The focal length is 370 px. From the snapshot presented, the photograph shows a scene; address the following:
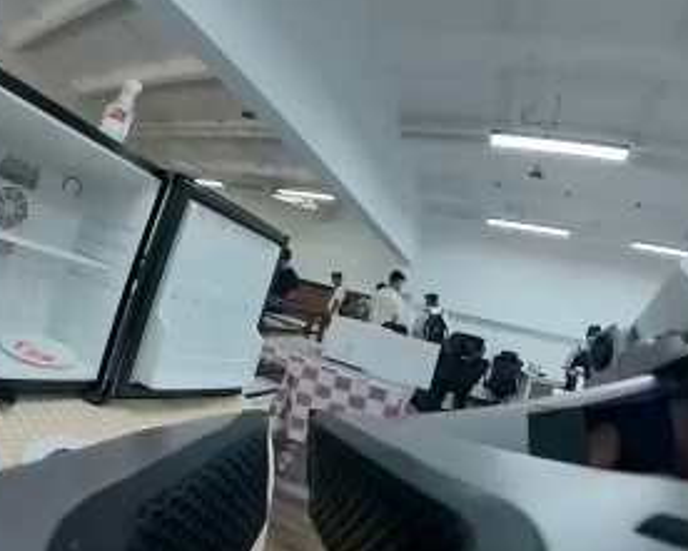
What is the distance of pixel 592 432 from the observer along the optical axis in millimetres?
112

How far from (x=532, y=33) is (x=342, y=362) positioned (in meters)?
2.968

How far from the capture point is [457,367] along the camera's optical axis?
128.02 inches

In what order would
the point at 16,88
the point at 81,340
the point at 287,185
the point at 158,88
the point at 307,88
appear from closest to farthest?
1. the point at 16,88
2. the point at 81,340
3. the point at 307,88
4. the point at 158,88
5. the point at 287,185

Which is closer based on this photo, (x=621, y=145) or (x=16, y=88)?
(x=16, y=88)

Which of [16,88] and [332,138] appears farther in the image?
[332,138]

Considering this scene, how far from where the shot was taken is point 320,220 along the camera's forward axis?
226.24 inches

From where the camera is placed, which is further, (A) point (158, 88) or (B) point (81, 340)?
(A) point (158, 88)

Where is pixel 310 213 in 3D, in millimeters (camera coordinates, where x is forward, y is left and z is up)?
(5759, 511, 962)

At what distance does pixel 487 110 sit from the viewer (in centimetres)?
381.5

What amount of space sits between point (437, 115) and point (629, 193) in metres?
2.797

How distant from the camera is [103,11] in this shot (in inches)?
113.01

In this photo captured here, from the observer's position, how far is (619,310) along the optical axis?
564.0 cm

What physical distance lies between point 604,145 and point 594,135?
1.198 meters

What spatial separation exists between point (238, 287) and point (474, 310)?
576.8 centimetres

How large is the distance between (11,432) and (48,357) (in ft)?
0.604

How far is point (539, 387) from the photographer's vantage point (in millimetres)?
5172

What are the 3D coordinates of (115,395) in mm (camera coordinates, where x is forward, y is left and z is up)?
(640, 429, -244)

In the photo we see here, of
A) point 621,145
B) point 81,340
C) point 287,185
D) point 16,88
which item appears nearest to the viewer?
point 16,88

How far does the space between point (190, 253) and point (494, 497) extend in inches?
29.57

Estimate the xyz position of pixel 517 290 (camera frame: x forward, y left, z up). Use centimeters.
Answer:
(603.1, -281.4, -28.1)

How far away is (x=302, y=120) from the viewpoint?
249.3 cm

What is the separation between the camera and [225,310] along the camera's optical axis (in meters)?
0.873
